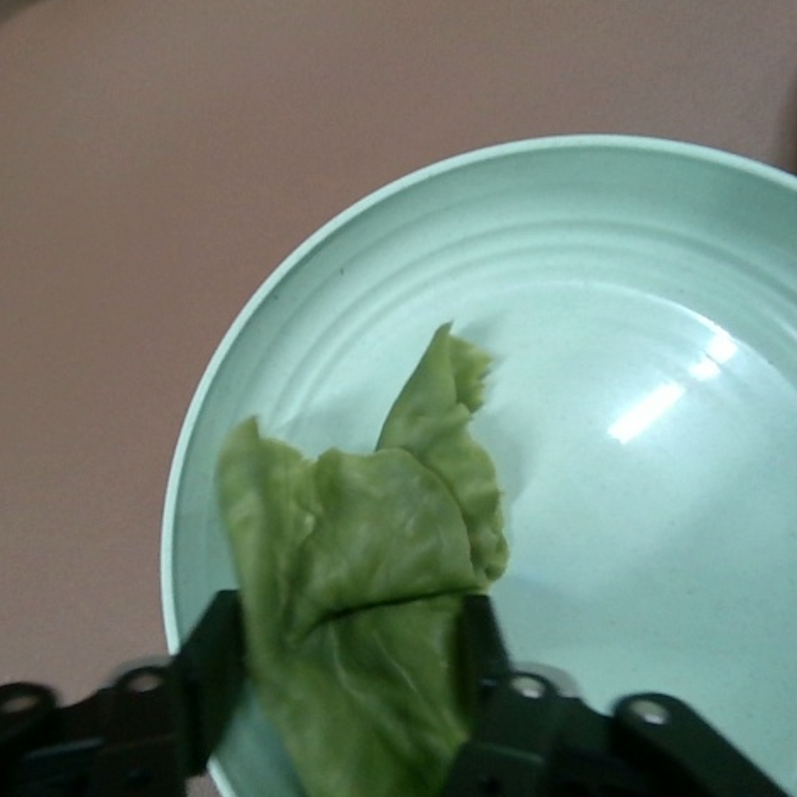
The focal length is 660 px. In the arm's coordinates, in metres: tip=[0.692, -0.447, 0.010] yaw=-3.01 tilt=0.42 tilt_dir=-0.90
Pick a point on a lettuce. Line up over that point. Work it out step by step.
Lettuce: pixel (359, 550)
Where the gripper would land: (351, 646)
Error right in the picture: about 0.009 m
Error up in the picture: about 0.022 m
Picture right, in the arm's axes = (cos(yaw), sin(yaw)) = (cos(-3.01), sin(-3.01)) = (-0.991, -0.131)
Picture up, in the arm's axes = (-sin(yaw), cos(yaw)) = (0.131, -0.991)
Move = error right * picture right + error up * picture up = 0.009 * (-0.991, -0.131) + 0.022 * (0.131, -0.991) = (-0.006, -0.023) m
Target = tip + move = (0.692, -0.447) + (-0.006, -0.023) = (0.686, -0.470) m
Distance to move = sqrt((-0.006)^2 + (-0.023)^2) = 0.024 m
Lined up before the move (within 0.02 m)? 0.024 >= 0.02, so no
